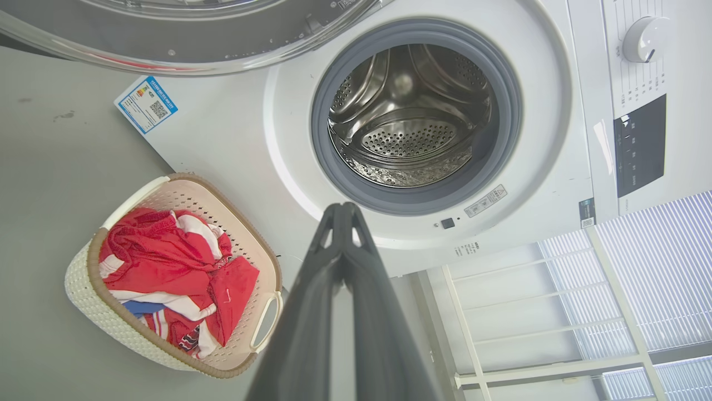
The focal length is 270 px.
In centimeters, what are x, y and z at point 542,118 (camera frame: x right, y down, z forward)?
(29.4, -11.7, 41.4)

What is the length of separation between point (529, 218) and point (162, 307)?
653 mm

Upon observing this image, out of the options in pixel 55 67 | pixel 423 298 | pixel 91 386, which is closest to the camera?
pixel 91 386

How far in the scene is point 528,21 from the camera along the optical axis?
1.137 feet

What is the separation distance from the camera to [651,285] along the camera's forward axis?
1.142 m

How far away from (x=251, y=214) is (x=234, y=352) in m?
0.265

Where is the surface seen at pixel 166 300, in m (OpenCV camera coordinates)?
(-0.290, 0.165, 0.414)

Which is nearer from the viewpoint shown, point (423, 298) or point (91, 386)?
point (91, 386)

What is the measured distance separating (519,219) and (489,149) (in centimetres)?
15.1

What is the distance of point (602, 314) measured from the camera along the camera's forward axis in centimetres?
123.4

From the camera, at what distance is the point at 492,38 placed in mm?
373

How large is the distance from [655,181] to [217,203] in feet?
2.591

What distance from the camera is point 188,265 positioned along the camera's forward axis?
1.471 ft

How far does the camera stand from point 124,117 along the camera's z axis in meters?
0.532

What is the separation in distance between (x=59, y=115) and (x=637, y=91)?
0.926 m

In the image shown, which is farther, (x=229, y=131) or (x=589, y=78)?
(x=229, y=131)

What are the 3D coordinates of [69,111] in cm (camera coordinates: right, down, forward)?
(-49.7, -14.4, 45.1)

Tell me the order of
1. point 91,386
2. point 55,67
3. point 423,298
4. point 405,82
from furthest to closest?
point 423,298 → point 405,82 → point 55,67 → point 91,386

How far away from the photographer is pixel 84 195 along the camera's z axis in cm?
43.2

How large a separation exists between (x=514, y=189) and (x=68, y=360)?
0.742 meters

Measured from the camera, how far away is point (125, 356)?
1.343 ft

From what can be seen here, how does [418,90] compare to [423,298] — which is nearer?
[418,90]

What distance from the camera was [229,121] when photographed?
478mm
